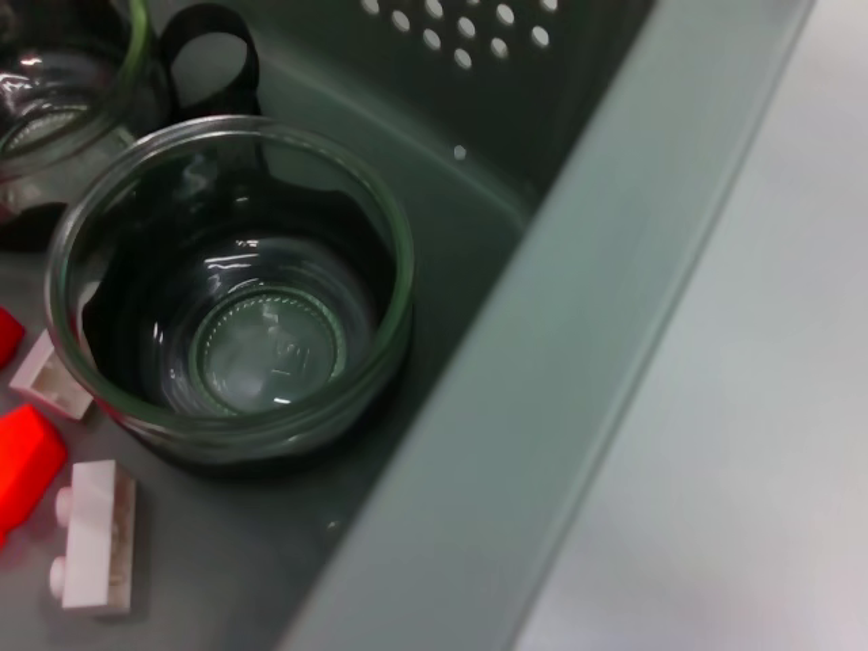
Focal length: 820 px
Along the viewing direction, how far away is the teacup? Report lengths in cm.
21.3 centimetres
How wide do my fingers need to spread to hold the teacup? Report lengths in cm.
7.5 centimetres
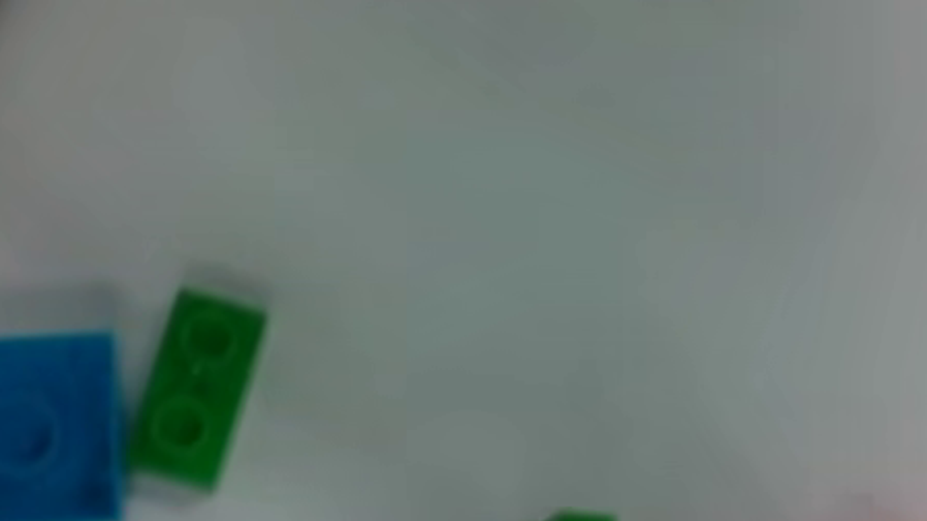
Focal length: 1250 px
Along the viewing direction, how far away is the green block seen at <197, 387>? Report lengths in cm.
20.4 centimetres
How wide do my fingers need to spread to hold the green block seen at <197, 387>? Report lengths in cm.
1.6 centimetres
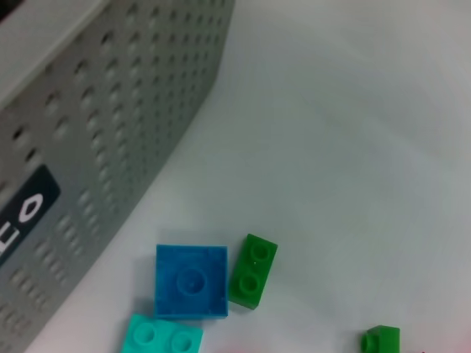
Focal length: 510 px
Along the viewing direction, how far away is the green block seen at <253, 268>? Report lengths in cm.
23.3 centimetres
